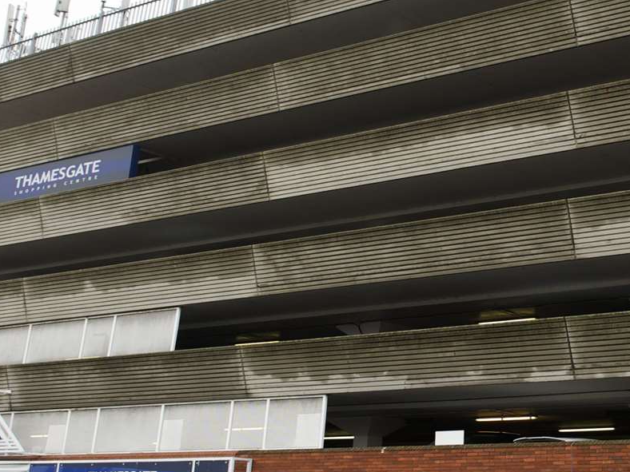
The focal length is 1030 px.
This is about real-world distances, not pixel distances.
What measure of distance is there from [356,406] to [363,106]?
8.67 metres

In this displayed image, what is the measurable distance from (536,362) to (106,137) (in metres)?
17.1

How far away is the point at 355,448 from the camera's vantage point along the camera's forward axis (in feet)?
86.3

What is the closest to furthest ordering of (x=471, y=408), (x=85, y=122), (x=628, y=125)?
(x=628, y=125) → (x=471, y=408) → (x=85, y=122)

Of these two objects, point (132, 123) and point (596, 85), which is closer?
point (596, 85)

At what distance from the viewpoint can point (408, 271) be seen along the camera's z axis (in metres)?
26.6

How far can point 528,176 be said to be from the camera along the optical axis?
26457mm

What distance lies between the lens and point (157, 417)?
30.3 meters

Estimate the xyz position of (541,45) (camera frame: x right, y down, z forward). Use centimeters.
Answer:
(567, -480, 2526)

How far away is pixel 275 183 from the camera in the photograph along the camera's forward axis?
2955 centimetres

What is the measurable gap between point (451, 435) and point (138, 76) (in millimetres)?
17250

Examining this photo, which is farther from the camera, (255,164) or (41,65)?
(41,65)

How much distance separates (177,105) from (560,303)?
13.3m

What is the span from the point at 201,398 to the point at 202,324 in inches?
183

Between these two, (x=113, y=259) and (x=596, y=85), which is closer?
(x=596, y=85)

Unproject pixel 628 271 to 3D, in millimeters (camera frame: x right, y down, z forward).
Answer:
(7698, 873, 24627)

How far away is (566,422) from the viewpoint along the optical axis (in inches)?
1238

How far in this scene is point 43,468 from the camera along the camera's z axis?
29928 mm

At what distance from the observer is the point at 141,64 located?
111ft

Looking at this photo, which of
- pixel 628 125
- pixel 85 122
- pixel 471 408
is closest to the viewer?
pixel 628 125

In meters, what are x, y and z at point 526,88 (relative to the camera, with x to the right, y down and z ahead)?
(5.78, -4.06, 27.65)

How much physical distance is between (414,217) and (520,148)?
5388 millimetres

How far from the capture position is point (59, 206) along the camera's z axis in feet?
115
